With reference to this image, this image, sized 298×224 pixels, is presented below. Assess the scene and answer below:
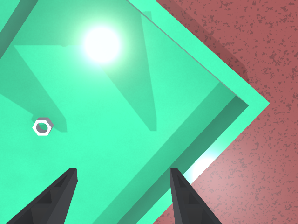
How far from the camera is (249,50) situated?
6.14 inches

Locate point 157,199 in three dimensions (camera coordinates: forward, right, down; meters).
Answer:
(0.160, 0.005, 0.052)

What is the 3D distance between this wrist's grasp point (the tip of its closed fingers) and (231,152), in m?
0.07

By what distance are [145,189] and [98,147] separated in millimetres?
43

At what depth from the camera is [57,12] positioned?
14.2cm

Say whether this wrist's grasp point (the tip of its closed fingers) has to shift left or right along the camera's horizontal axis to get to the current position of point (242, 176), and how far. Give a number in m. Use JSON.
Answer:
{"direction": "right", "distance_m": 0.077}

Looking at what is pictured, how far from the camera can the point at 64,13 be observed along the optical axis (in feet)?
0.47

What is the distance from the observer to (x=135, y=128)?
16.5 cm

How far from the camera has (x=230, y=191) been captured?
186 mm

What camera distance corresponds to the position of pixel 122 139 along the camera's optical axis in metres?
0.17

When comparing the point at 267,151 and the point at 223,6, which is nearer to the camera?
the point at 223,6

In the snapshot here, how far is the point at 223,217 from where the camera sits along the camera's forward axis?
0.633 feet

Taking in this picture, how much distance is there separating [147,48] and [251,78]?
0.07m

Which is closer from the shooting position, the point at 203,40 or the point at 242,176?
the point at 203,40

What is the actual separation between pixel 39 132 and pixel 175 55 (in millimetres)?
91

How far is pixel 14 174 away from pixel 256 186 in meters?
0.16

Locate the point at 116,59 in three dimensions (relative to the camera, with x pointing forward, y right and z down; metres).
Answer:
(0.151, -0.019, -0.030)

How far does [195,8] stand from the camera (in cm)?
14.7

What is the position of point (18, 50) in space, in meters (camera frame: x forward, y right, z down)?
(0.148, -0.072, -0.034)

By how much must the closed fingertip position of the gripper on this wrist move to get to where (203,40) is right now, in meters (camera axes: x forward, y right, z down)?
(0.009, 0.045, -0.074)

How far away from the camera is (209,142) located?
0.15 m

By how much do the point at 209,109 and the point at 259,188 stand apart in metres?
0.07

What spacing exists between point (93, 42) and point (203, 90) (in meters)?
0.07

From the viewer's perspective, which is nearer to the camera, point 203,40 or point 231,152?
point 203,40
